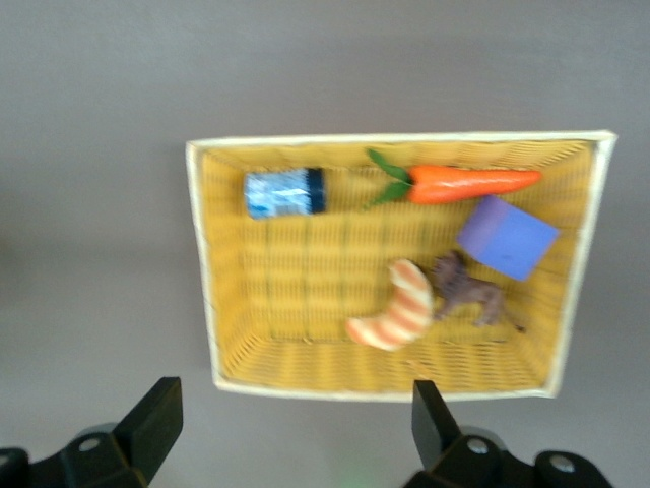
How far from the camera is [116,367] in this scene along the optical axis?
0.518 m

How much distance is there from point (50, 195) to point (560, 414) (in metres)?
0.698

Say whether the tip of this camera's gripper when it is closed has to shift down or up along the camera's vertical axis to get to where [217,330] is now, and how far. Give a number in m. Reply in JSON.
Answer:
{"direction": "down", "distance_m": 0.033}

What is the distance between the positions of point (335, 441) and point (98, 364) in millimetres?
340

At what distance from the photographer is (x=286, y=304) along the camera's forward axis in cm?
47.8

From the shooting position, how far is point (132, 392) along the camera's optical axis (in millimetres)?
531

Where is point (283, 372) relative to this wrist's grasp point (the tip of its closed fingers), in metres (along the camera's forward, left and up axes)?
(0.298, 0.040, -0.090)

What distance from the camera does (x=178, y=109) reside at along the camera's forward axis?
1.352ft

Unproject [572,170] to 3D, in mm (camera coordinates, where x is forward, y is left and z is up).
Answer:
(387, -243, 75)

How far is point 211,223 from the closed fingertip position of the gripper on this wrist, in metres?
0.261

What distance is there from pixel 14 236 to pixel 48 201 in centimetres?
6.5

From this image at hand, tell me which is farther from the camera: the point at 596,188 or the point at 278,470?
the point at 278,470

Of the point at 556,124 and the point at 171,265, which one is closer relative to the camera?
the point at 556,124

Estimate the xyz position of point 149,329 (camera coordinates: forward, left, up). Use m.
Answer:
(0.498, 0.226, -0.107)

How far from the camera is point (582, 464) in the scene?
9.4cm

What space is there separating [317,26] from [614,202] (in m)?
0.374

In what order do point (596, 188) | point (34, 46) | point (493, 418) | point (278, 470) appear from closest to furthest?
1. point (596, 188)
2. point (34, 46)
3. point (493, 418)
4. point (278, 470)

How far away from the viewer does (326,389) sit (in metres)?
0.448

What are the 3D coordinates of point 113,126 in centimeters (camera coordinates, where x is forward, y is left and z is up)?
(42.0, 23.0, 12.8)

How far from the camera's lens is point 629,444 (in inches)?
21.25

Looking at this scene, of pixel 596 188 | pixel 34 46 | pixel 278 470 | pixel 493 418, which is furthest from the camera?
pixel 278 470

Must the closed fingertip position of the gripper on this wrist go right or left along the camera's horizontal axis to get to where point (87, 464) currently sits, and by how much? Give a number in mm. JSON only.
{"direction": "left", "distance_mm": 49}

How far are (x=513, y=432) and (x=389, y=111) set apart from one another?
1.515ft

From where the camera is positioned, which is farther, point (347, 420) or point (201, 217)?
point (347, 420)

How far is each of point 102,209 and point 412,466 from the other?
537 millimetres

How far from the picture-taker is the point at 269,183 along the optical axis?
1.260ft

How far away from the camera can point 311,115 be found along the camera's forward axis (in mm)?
411
